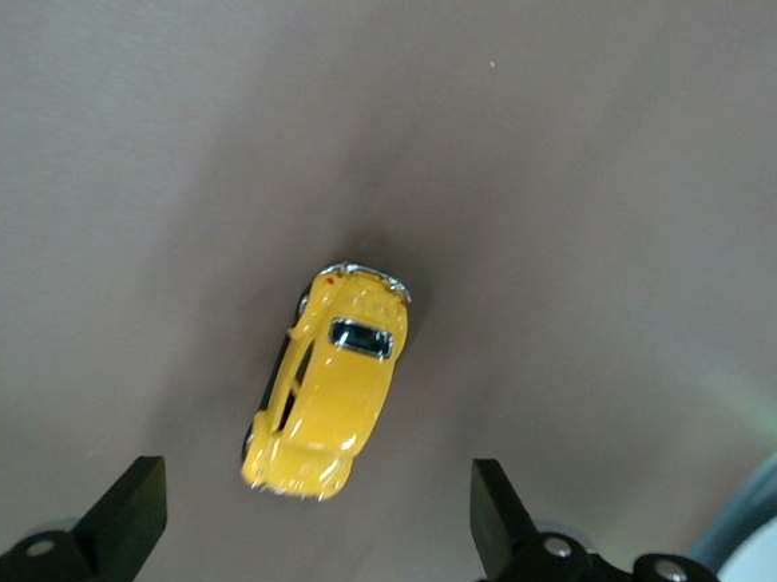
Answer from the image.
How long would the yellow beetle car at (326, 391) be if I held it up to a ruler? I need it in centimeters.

It measures roughly 10.2cm.

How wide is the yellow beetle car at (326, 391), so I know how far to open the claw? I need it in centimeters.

I'd say 5.0cm.

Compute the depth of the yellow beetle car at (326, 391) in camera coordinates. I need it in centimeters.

It's roughly 20.0cm from the lens.

